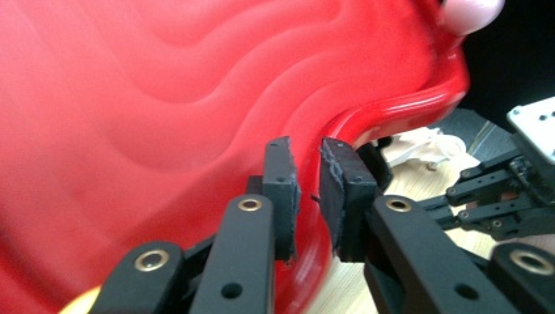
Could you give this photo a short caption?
Robot gripper over a wavy red surface

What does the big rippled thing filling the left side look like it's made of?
It looks like smooth, shiny moulded plastic.

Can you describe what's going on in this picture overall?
A dark two-fingered gripper reaches in from the bottom of the view, in front of a large, glossy red object with wavy ridges and a raised rim. On the right, part of another dark mechanical arm or gripper is visible above a pale wood-look surface. A pale, rounded object sits near the red rim at the top right, and there's a bit of yellow at the lower left.

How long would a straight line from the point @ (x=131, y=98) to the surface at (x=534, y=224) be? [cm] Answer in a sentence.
The real-world distance between the point @ (x=131, y=98) and the surface at (x=534, y=224) is approximately 28.4 cm.

